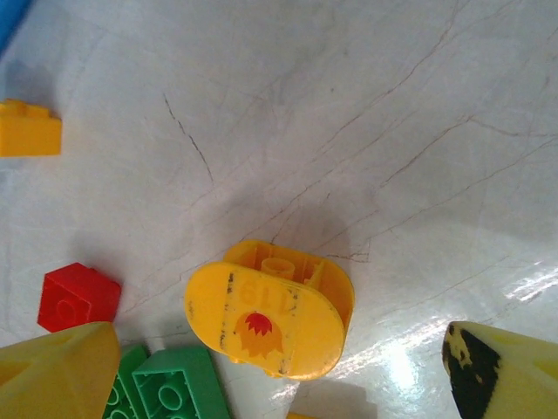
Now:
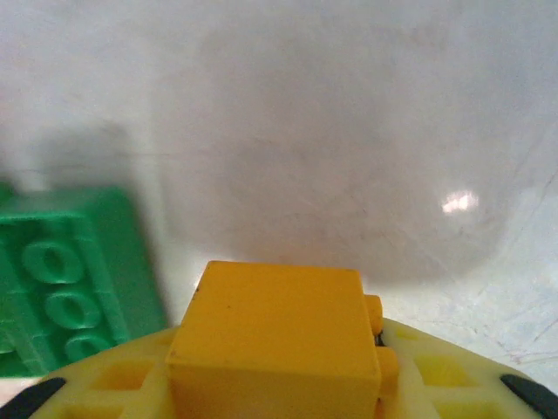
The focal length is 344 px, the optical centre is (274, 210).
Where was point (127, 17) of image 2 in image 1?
[203, 258]
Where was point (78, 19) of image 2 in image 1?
[180, 260]
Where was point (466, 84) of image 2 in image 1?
[387, 276]
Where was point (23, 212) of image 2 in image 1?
[156, 369]
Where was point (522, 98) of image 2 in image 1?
[422, 281]
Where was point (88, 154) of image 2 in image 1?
[186, 327]
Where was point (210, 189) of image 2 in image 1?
hidden
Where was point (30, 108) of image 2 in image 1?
[156, 304]
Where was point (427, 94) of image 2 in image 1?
[367, 283]
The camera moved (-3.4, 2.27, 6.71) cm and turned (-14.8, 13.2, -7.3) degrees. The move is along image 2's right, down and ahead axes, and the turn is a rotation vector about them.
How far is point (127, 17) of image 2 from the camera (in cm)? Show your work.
In image 1: (203, 258)
Lens distortion: small
Corrected for the turn = (203, 258) rotated by (14.8, -13.2, 7.3) degrees = (114, 153)
Parallax in y = 153 - 17 = 136 px
Pixels from centre = 153 - 210 = -57 px
Depth = (focal length · move down - pixels from centre · move ahead) / parallax = (344 · 2.27 - (-57) · 6.71) / 136 = (780.88 - (-382.47)) / 136 = 1163.35 / 136 = 8.6 cm
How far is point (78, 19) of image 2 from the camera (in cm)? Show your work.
In image 1: (180, 260)
Lens distortion: small
Corrected for the turn = (180, 260) rotated by (14.8, -13.2, 7.3) degrees = (87, 152)
Parallax in y = 152 - 19 = 133 px
Pixels from centre = 152 - 210 = -58 px
Depth = (focal length · move down - pixels from centre · move ahead) / parallax = (344 · 2.27 - (-58) · 6.71) / 133 = (780.88 - (-389.18)) / 133 = 1170.06 / 133 = 8.8 cm
